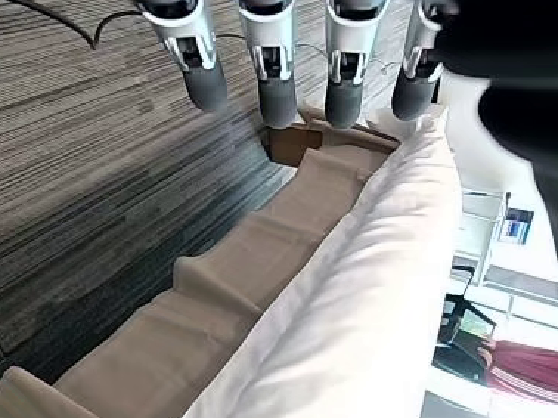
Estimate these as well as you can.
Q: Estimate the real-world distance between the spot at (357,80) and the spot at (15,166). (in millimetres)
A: That's roughly 746 mm.
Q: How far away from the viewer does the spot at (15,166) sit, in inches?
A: I'd estimate 30.6 in.
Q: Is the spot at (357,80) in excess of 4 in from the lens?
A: yes
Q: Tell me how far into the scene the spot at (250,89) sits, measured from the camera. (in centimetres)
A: I'd estimate 118.0 cm.
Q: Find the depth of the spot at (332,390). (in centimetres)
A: Close to 56.3 cm.
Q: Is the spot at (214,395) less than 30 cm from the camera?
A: no
